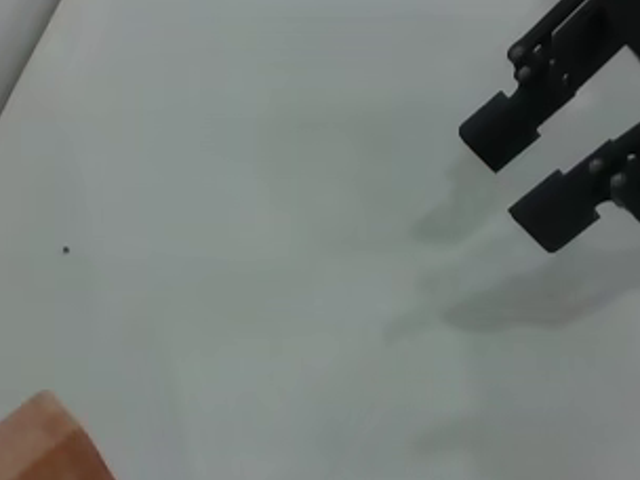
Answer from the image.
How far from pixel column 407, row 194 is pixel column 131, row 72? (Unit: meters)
It's about 0.134 m.

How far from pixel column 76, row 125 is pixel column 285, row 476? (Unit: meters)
It's about 0.185 m.

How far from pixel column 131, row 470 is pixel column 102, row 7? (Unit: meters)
It's about 0.224 m.

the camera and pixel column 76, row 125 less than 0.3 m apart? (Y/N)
N

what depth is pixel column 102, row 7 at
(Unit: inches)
The depth is 21.5 in.

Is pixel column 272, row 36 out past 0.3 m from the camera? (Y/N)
Y

